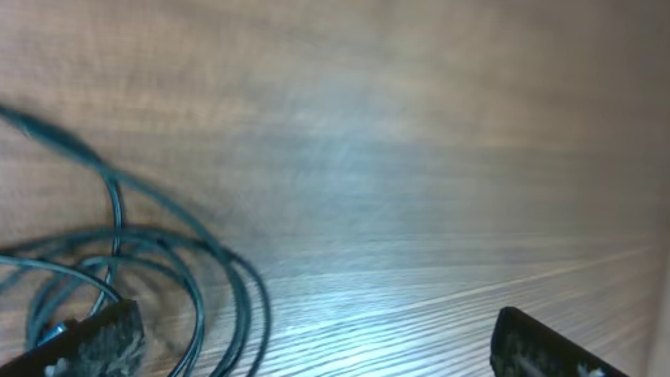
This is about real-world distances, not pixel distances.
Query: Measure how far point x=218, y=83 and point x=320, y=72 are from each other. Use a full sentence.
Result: Measured point to point, point x=218, y=83 and point x=320, y=72 are 59 millimeters apart.
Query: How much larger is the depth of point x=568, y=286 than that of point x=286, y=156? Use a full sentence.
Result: The depth of point x=568, y=286 exceeds that of point x=286, y=156 by 213 millimeters.
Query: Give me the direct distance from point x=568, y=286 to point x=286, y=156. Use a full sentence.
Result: Point x=286, y=156 lies at a distance from point x=568, y=286 of about 363 millimeters.
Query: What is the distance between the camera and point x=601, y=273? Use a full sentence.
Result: The camera is separated from point x=601, y=273 by 485 millimeters.
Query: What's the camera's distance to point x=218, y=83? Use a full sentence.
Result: The z-distance from the camera to point x=218, y=83 is 203 millimeters.
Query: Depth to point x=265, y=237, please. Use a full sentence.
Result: The distance between the lens and point x=265, y=237 is 234 millimeters.
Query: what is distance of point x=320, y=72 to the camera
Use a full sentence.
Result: From the viewpoint of this photo, point x=320, y=72 is 233 millimeters away.
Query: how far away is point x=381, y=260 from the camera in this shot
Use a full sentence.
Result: The distance from the camera to point x=381, y=260 is 287 millimeters.
